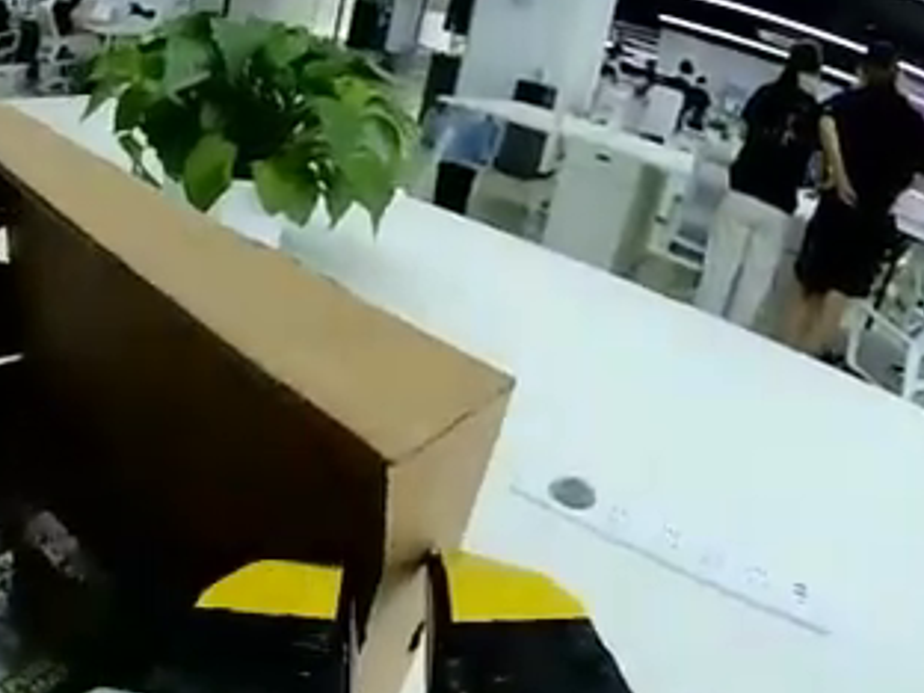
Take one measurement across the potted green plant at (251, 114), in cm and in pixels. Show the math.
Actual size ≈ 15.7 cm
Endpoints: (242, 179), (266, 21)
Size in pixels = √((266 − 242)² + (179 − 21)²) = 160 px
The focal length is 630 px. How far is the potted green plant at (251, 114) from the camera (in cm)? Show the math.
Depth = focal length × actual size ÷ size in pixels = 630 × 15.7 ÷ 160 = 61.8 cm
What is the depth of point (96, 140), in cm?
114.9
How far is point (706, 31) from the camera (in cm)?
525.3
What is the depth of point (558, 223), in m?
3.171
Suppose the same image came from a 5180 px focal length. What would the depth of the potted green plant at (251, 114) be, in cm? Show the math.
Depth = focal length × actual size ÷ size in pixels = 5180 × 15.7 ÷ 160 = 508.3 cm
